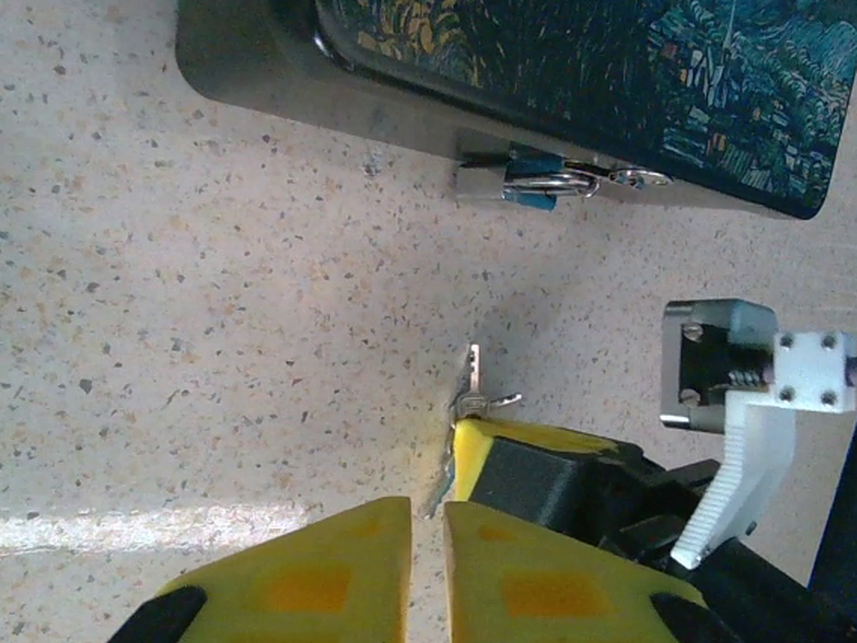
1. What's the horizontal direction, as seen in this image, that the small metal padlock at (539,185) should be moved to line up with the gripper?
Left
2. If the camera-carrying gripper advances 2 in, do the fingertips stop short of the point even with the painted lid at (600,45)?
Yes
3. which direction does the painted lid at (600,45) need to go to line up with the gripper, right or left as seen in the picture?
Left
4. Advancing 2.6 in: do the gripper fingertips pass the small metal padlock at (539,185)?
No
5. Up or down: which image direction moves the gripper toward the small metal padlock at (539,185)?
Up
